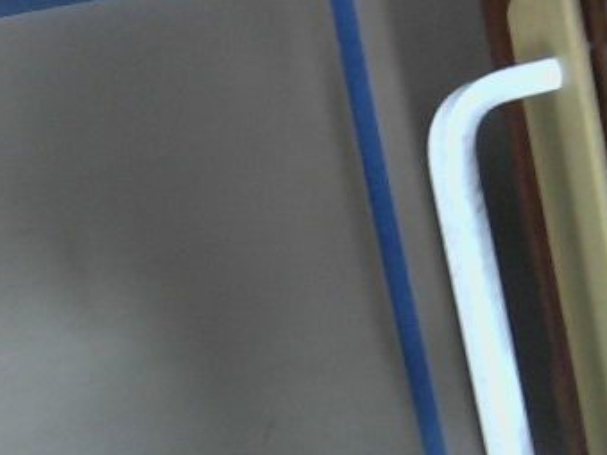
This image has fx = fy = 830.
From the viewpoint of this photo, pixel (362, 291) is 14 in away.
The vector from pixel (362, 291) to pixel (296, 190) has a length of 2 in.
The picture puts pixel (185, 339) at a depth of 13 in.
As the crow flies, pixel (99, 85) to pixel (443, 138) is 6 in.
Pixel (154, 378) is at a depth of 13 in.
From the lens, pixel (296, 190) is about 13 in away.
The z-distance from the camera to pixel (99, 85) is 13 in.
